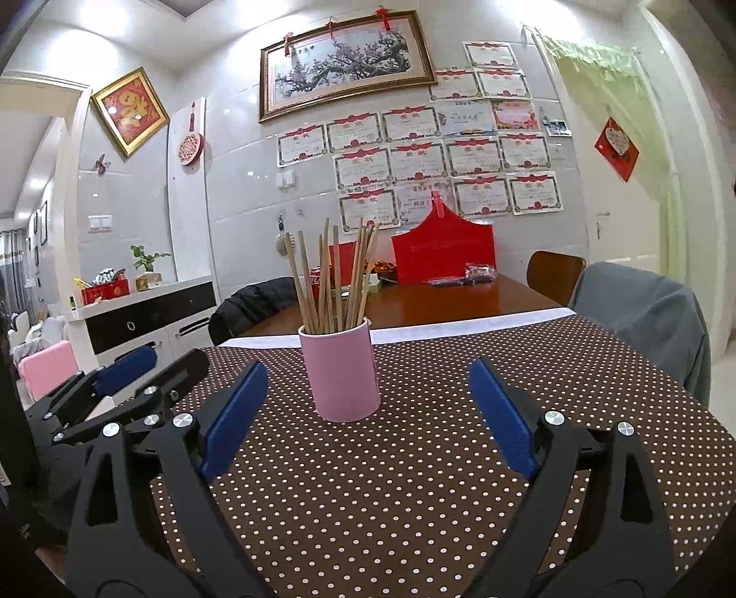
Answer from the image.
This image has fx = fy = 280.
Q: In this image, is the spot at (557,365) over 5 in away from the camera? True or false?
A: true
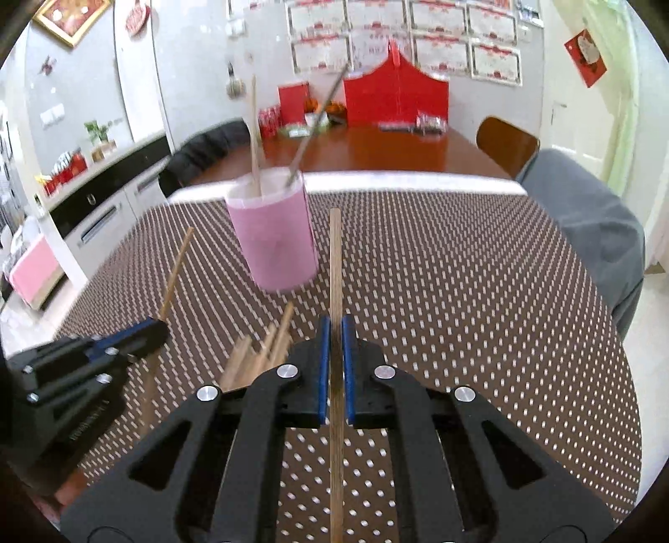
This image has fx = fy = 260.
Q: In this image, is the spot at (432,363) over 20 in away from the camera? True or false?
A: false
